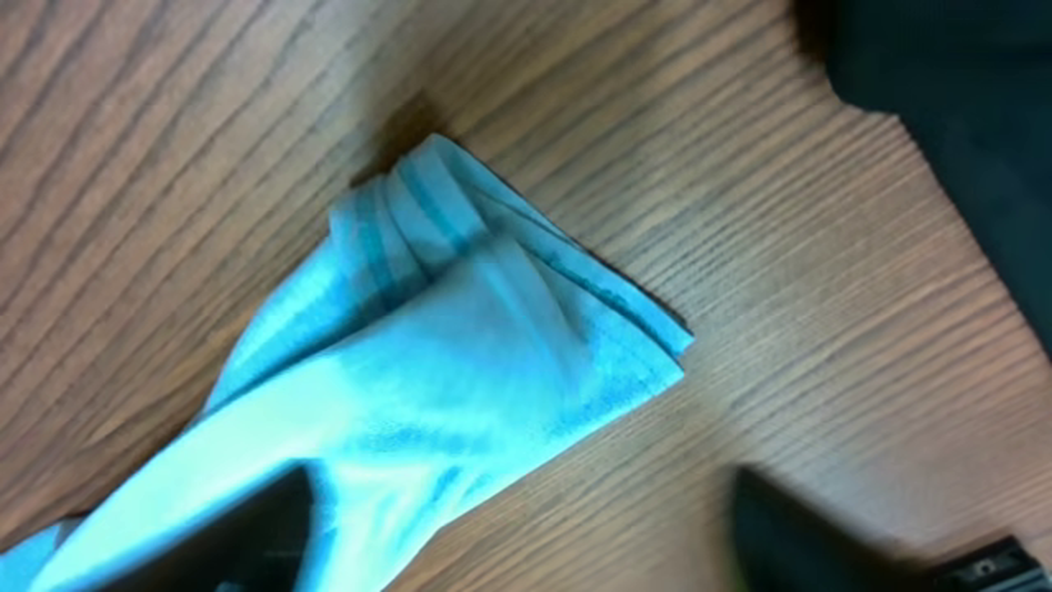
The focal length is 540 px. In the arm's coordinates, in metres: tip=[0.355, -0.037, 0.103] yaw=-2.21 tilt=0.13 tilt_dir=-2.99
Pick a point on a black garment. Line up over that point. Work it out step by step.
Black garment: pixel (941, 63)
Spot straight below the gripper: (497, 269)
Offset right in the image ≈ 0.118 m
Offset up in the image ≈ 0.061 m
Image right, in the arm's axes = (cos(yaw), sin(yaw)) = (cos(-2.21), sin(-2.21)) = (-0.597, -0.803)
Image up, in the arm's axes = (-sin(yaw), cos(yaw)) = (0.803, -0.597)
Move = offset right × image right + offset up × image up = 0.118 × (-0.597, -0.803) + 0.061 × (0.803, -0.597) = (-0.021, -0.131) m
Goal = tip + move = (0.355, -0.037) + (-0.021, -0.131) = (0.334, -0.168) m
Distance to move = √((-0.021)² + (-0.131)²) = 0.133 m
Lined up before the move (within 0.02 m)? 0.133 ≥ 0.02, so no
